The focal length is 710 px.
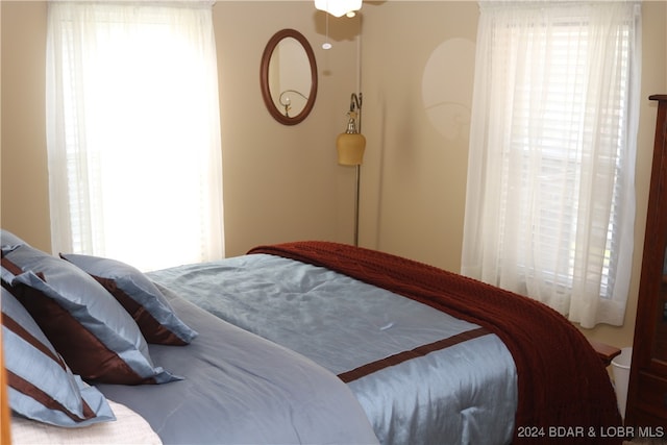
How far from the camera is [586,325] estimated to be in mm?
3801

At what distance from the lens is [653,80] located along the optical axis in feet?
11.5

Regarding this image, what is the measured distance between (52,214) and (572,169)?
2871mm

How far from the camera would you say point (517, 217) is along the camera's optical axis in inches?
162

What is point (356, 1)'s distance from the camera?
134 inches

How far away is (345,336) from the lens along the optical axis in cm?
248

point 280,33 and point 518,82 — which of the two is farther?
point 280,33

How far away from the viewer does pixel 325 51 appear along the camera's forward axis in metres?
5.00

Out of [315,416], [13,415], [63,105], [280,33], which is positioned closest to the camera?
[13,415]

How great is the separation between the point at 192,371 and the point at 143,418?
1.00 feet

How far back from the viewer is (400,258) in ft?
11.2

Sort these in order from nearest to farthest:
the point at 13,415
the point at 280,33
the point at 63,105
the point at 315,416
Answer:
the point at 13,415
the point at 315,416
the point at 63,105
the point at 280,33

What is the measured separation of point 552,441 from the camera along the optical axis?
2.49 meters

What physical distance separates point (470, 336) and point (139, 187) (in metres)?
2.45

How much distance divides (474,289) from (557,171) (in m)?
1.30

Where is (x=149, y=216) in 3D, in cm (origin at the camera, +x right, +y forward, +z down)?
(-110, 428, -4)

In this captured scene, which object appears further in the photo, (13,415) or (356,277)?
(356,277)

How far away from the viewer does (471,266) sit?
173 inches

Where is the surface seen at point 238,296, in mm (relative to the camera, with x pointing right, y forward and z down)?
(-387, 2893, 300)

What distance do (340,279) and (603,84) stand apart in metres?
1.69

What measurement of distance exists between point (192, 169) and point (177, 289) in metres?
1.57

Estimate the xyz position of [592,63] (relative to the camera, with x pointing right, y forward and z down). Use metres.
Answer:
(1.32, 3.63, -0.81)
